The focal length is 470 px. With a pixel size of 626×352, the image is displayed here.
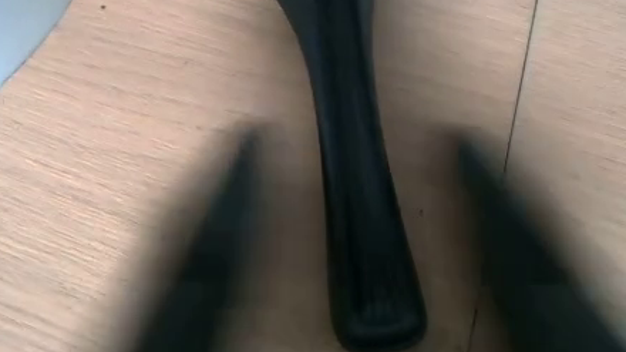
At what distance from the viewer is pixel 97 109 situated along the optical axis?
14.1 cm

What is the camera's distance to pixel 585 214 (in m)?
0.129

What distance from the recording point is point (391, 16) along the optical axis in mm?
148

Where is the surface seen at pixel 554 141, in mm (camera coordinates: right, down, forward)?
(71, -10, 135)

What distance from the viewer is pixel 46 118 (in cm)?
14.1

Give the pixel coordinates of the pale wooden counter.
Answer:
(606, 70)

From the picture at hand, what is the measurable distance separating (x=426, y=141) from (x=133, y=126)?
0.087 metres

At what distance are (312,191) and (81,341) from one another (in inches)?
2.84

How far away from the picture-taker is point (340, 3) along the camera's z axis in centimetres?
11.0

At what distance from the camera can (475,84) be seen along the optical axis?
0.140 m

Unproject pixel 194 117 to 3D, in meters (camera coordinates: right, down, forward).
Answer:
(-0.036, -0.017, 0.139)

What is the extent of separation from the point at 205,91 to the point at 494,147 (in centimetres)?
8.8

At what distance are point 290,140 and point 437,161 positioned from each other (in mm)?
43

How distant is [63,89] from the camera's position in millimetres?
143

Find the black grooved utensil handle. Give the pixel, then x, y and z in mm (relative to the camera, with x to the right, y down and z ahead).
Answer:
(343, 111), at (7, -15, 111)

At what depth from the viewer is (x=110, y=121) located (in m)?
0.139
